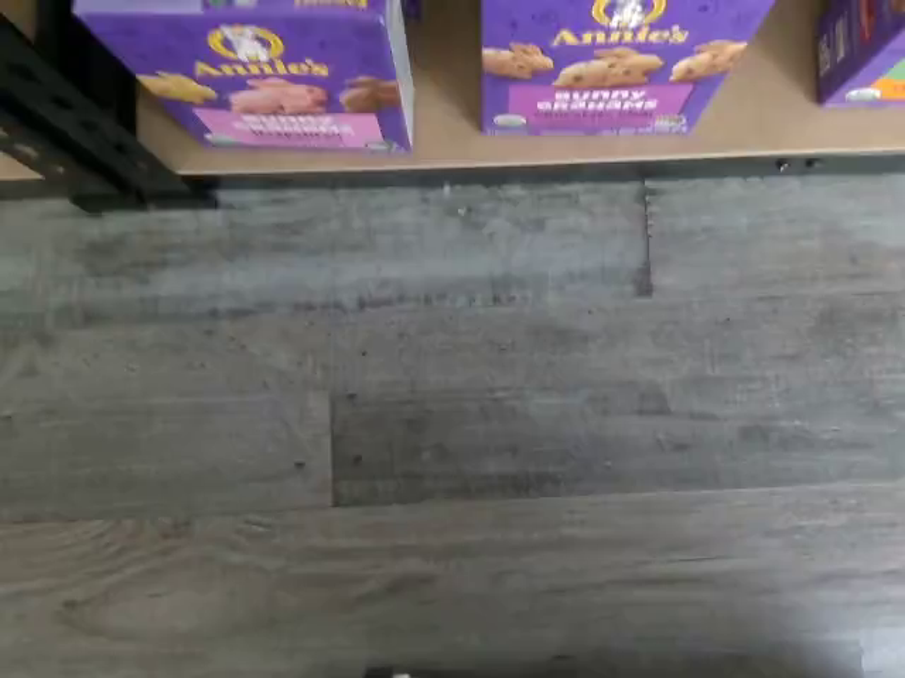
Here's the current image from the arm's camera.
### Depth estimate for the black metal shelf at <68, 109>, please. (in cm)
approximately 45.9 cm

